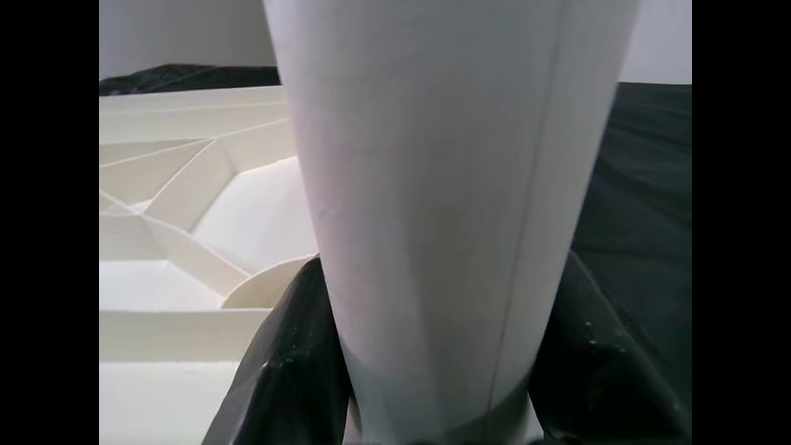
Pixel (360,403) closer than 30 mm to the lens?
No
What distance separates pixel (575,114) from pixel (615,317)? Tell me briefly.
Estimated: 32 mm.
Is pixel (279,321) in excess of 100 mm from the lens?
No
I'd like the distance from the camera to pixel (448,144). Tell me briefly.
Pixel (448,144) sits about 46 mm away.
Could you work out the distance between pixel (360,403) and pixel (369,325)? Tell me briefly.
Best guess: 20 mm.
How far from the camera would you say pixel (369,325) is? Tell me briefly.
It's 54 mm away.
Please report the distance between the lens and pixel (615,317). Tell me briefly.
Its depth is about 57 mm.
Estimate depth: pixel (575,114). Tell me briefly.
47 mm.
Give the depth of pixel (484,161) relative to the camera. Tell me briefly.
Maybe 47 mm.
